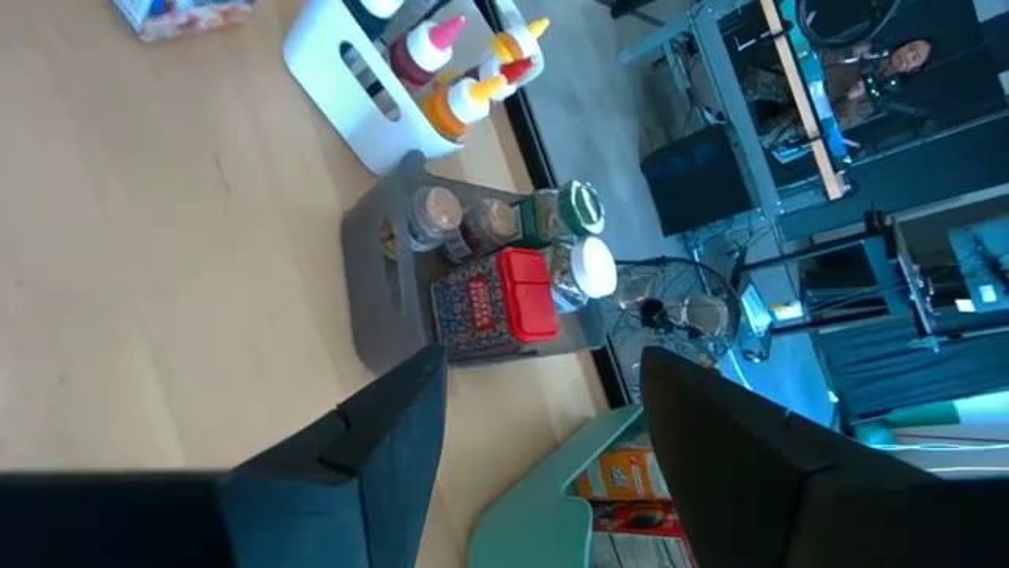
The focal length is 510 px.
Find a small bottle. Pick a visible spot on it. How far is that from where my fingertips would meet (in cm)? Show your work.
Where the fingertips would meet: at (551, 368), depth ≈ 10.9 cm
Small bottle: at (457, 104), depth ≈ 34.2 cm
Ahead = object depth - fingertip depth = 34.2 - 10.9 = 23.3 cm
Right of the fingertips ≈ -4.0 cm
Down from the fingertips ≈ -13.7 cm
Total distance = √(ahead² + right² + down²) = √(23.3² + (-4.0)² + (-13.7)²) = 27.3 cm
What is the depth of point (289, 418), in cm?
30.0
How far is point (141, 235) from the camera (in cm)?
26.8
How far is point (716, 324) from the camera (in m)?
1.69
